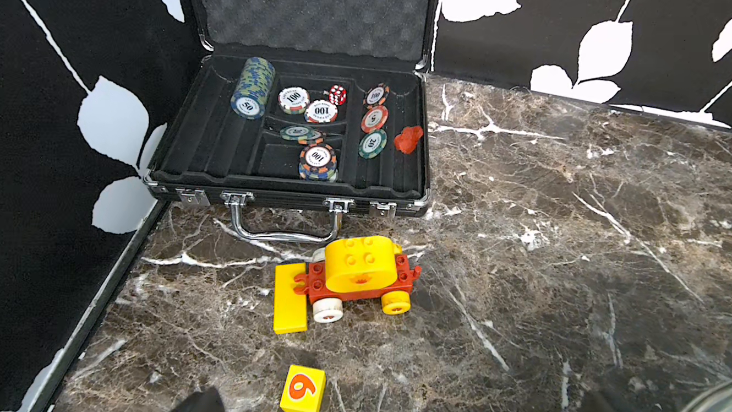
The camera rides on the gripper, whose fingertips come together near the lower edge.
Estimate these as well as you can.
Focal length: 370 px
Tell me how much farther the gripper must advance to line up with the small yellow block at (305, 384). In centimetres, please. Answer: 13.5cm
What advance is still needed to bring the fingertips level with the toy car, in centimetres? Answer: 18.8cm
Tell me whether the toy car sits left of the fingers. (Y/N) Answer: Y
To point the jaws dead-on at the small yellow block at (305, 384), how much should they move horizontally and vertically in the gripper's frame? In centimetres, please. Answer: left 7.5cm, down 16.6cm
